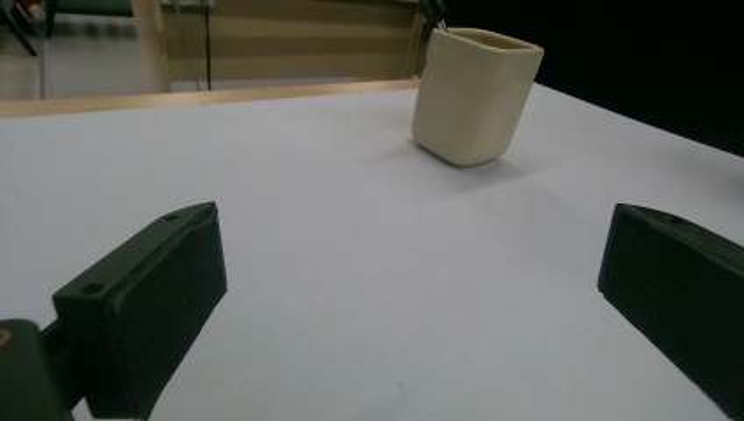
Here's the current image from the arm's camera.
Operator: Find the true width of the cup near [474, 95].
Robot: Roughly 10 cm.
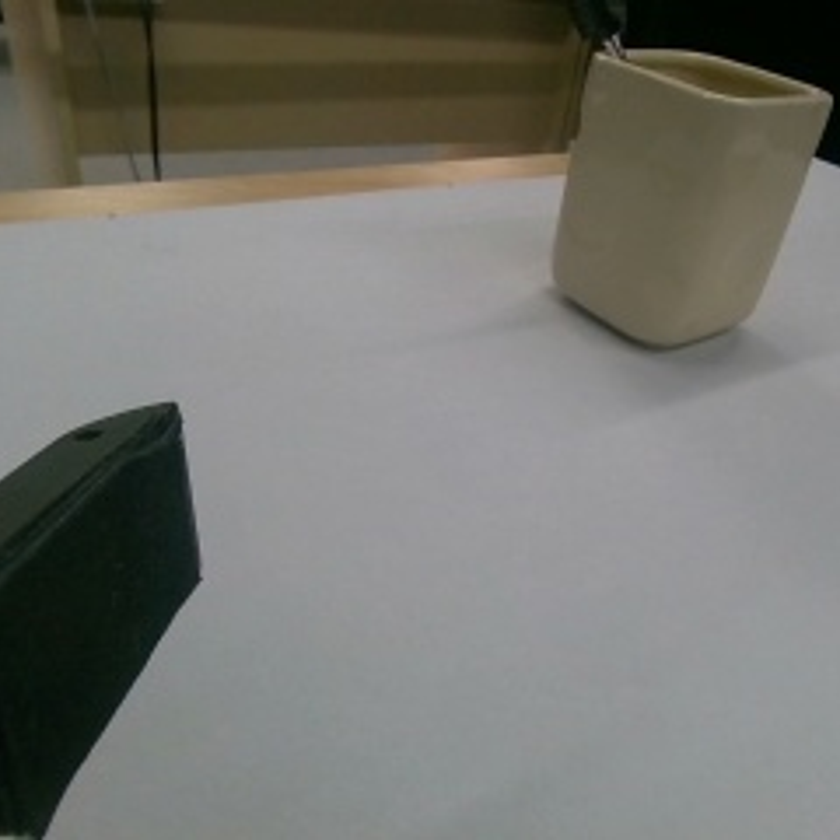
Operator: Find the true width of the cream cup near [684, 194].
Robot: Roughly 10 cm.
